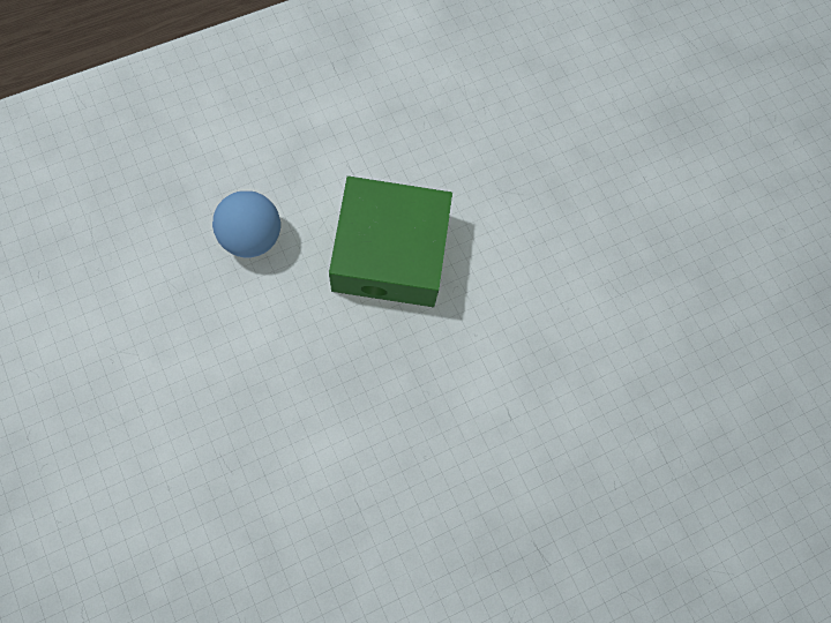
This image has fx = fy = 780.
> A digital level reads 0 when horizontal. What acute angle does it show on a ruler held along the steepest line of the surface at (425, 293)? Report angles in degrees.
~89°
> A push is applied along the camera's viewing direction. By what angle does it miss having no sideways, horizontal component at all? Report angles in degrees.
~18°
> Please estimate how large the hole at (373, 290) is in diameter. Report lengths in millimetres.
~16 mm
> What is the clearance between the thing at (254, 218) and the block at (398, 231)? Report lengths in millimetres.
~35 mm
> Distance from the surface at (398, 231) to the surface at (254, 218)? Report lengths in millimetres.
~83 mm
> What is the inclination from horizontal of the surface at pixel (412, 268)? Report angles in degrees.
~0°
